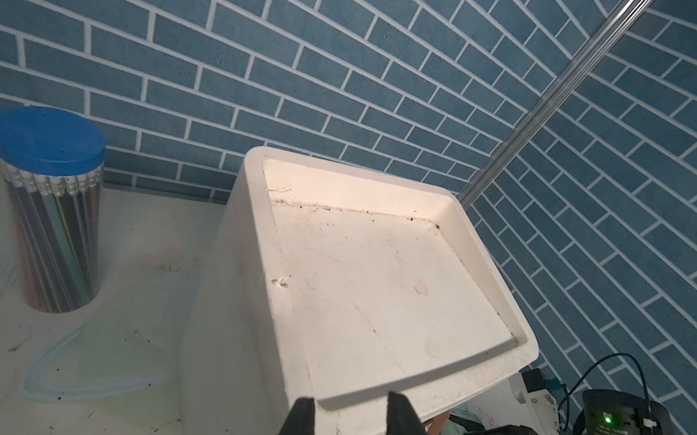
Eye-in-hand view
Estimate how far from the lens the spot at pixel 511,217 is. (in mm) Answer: 771 mm
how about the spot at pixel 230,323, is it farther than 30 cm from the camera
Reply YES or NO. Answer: NO
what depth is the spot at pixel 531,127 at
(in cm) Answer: 74.1 cm
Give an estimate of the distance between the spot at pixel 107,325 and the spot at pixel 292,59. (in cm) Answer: 41.1 cm
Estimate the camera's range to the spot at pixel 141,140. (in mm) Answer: 483 mm
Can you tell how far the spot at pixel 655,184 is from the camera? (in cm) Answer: 56.8 cm
